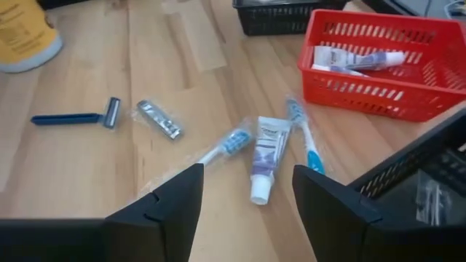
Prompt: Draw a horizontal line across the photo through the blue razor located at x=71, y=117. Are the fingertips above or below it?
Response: In the photo, the fingertips are below the blue razor located at x=71, y=117.

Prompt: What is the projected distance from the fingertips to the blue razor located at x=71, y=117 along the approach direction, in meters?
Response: Looking down the gripper's axis, the fingertips are behind the blue razor located at x=71, y=117 by 0.181 meters.

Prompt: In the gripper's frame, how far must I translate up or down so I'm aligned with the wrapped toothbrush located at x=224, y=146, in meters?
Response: For the arm to point straight at the wrapped toothbrush located at x=224, y=146, its up/down shift in the tool frame is 0.041 meters down.

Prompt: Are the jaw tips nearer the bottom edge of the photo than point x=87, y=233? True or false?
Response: False.

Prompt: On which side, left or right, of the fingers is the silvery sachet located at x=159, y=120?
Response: To grasp the silvery sachet located at x=159, y=120, the jaws have to slide left.

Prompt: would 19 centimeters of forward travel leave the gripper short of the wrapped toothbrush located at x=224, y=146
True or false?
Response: false

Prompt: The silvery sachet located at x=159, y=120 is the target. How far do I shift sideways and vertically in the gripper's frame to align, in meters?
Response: To center the silvery sachet located at x=159, y=120 on the tool axis, the gripper moves 0.093 meters left and 0.026 meters down.

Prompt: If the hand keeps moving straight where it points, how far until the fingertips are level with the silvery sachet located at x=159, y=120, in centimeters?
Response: Along the tool axis, the silvery sachet located at x=159, y=120 sits beyond the tool tip by 15.9 centimeters.

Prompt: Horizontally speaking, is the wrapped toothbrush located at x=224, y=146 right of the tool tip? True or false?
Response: false

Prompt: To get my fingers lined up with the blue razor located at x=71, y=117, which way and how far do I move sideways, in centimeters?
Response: The sideways correction needed to align the end effector with the blue razor located at x=71, y=117 is 20.8 centimeters left.

